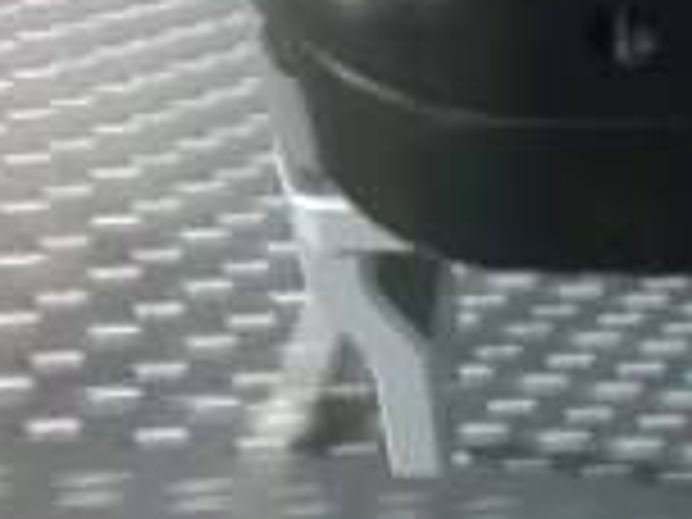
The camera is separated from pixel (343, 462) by 29.1cm.
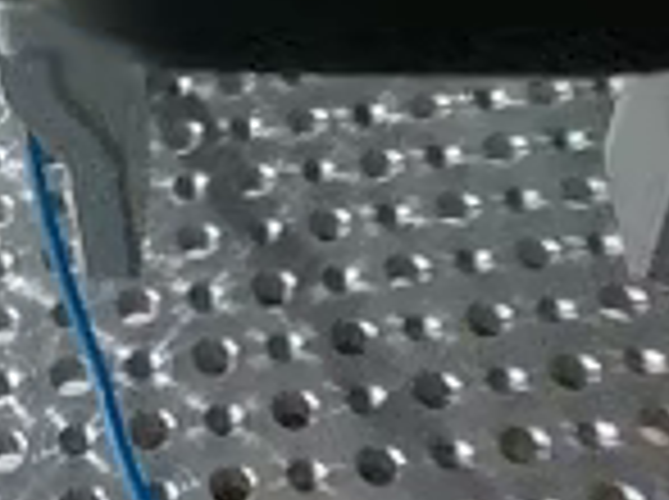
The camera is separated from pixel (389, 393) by 27.6cm.
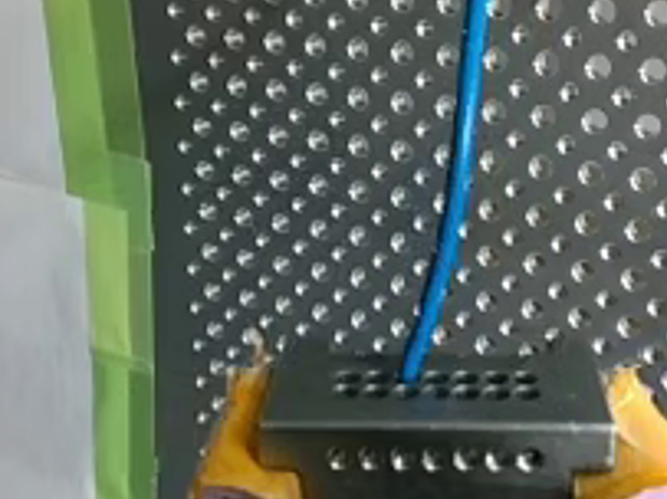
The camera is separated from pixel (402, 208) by 41.8cm.
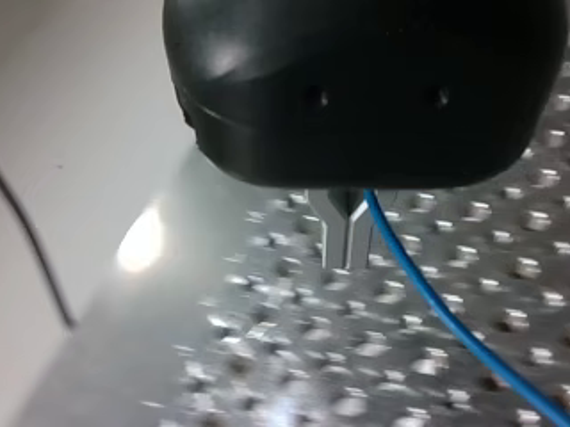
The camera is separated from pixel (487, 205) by 19.9cm.
